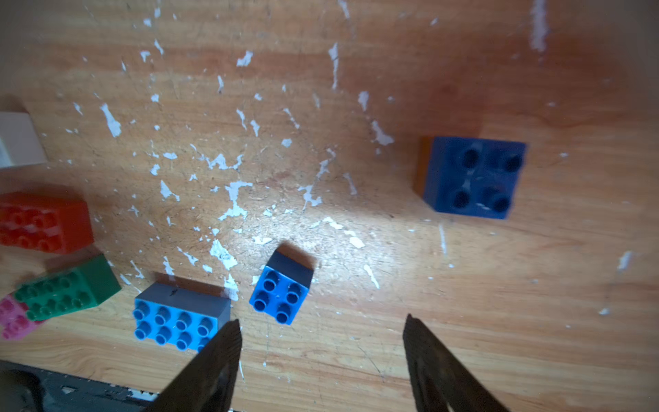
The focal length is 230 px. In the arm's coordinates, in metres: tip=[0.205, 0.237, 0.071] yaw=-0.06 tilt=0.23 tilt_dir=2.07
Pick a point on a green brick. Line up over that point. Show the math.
Green brick: pixel (67, 289)
Spot straight below the gripper: (336, 252)
Gap right in the picture ≈ -0.195 m
Gap up in the picture ≈ -0.031 m
Picture right, in the arm's axes = (cos(yaw), sin(yaw)) = (cos(-0.06), sin(-0.06)) = (0.998, -0.060)
Picture up, in the arm's axes = (-sin(yaw), cos(yaw)) = (0.060, 0.998)
Move = gap right × picture right + gap up × picture up = -0.195 × (0.998, -0.060) + (-0.031) × (0.060, 0.998) = (-0.196, -0.019) m
New position = tip + move = (0.205, 0.237) + (-0.196, -0.019) = (0.009, 0.218) m
Length of the move = √((-0.196)² + (-0.019)²) = 0.197 m
Lined up before the move (within 0.02 m)? 0.197 ≥ 0.02, so no
